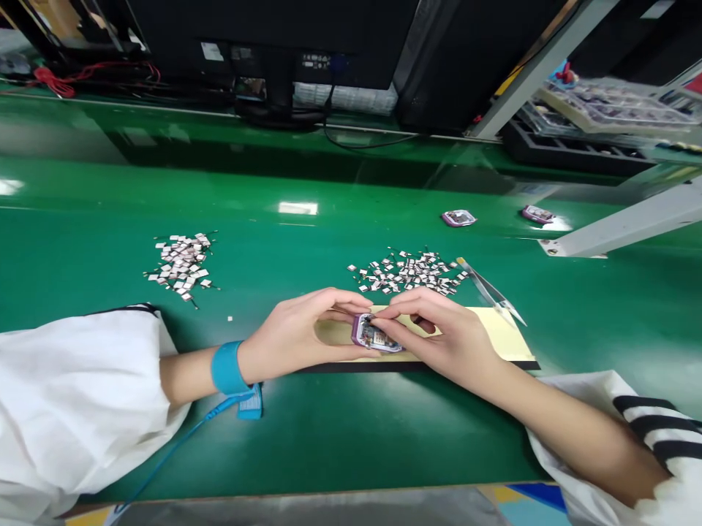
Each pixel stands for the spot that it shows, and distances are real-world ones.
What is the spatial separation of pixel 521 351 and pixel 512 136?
60.1cm

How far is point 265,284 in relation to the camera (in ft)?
0.809

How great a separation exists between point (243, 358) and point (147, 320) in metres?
0.092

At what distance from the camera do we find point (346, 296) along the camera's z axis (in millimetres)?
178

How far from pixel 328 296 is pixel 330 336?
0.301 ft

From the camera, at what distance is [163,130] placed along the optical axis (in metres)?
0.525

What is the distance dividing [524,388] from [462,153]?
26.50 inches

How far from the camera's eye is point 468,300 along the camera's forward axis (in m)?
0.298

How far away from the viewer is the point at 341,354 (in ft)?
0.570

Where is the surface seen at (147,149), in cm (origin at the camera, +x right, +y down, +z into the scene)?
(-54.9, -40.8, 54.8)

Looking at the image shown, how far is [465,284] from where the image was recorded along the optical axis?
311 mm

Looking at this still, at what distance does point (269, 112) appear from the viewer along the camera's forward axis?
49.4 centimetres

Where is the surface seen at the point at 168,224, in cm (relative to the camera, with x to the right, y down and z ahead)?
(-54.8, -15.3, 61.2)

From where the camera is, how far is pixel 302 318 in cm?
15.8

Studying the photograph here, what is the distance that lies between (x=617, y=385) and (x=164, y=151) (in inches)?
38.08

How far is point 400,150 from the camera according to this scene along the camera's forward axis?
1.748ft

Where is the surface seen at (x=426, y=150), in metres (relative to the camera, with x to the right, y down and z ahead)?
(0.175, -0.362, 0.593)

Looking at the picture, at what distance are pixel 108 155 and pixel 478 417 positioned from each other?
1.014m
